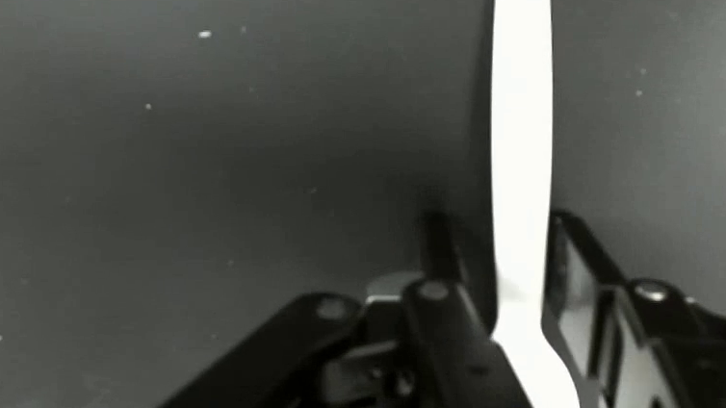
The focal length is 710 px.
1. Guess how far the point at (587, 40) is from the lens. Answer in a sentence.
The depth is 15.6 cm.
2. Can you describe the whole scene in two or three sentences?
A long white utensil, which looks like a spoon, runs from the top edge to the bottom edge over a dark grey surface. Black gripper jaws with metal fasteners sit on either side of its lower part. A few small pale specks are scattered on the surface.
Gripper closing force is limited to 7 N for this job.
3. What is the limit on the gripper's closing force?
7 N
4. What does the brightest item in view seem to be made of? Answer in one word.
Plastic
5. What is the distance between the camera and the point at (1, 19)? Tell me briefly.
Approximately 15.7 cm.
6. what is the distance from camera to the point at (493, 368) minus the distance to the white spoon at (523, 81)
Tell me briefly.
Estimated -5.8 cm.
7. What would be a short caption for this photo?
White utensil between gripper jaws
